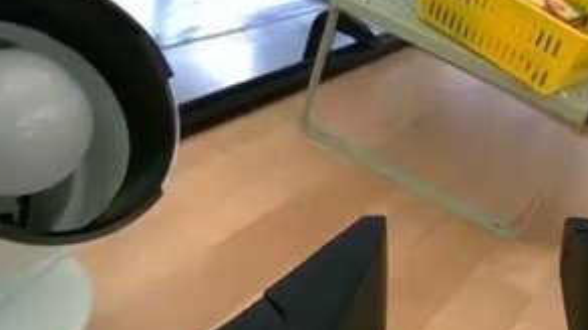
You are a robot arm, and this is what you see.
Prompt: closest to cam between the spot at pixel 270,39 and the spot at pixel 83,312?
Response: For the spot at pixel 270,39 versus the spot at pixel 83,312, closer to the camera is the spot at pixel 83,312.

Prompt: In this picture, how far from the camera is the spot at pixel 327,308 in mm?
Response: Seen from the camera, the spot at pixel 327,308 lies at a depth of 73 mm.

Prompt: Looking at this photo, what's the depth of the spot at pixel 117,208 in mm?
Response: The spot at pixel 117,208 sits 298 mm from the camera.

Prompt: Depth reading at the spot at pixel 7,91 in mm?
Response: The range from the camera to the spot at pixel 7,91 is 284 mm.

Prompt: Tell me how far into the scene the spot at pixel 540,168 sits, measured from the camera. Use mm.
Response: The photo places the spot at pixel 540,168 at a depth of 683 mm.

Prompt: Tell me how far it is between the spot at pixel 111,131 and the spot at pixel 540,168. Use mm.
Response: The 3D distance between the spot at pixel 111,131 and the spot at pixel 540,168 comes to 502 mm.

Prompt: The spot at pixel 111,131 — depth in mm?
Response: Seen from the camera, the spot at pixel 111,131 lies at a depth of 327 mm.

